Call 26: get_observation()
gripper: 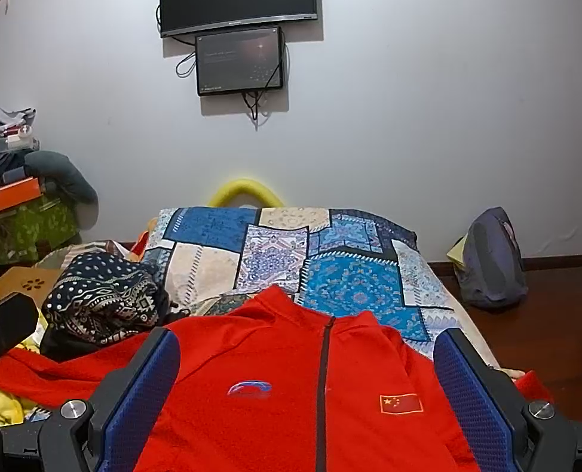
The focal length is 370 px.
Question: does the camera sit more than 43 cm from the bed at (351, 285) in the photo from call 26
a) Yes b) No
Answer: a

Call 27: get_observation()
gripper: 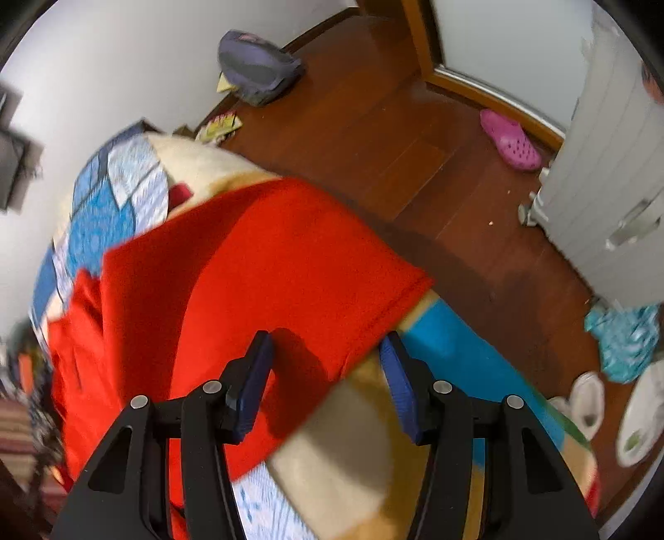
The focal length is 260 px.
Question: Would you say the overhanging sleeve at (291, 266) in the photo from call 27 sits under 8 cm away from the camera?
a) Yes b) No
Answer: b

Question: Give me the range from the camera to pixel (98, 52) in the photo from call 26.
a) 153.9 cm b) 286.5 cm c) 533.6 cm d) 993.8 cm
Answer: a

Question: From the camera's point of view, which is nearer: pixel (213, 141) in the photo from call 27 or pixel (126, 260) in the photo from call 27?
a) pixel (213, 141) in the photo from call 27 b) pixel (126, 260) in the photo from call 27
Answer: b

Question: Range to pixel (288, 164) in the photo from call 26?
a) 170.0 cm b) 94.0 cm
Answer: a

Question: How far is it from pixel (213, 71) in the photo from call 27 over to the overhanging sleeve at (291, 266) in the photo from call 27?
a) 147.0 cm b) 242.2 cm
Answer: a

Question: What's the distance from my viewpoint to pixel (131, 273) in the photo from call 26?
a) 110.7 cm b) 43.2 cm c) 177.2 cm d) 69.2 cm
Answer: d

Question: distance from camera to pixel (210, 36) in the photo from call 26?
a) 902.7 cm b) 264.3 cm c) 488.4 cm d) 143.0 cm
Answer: d

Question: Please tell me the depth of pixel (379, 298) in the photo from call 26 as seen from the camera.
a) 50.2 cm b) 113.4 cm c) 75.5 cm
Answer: c

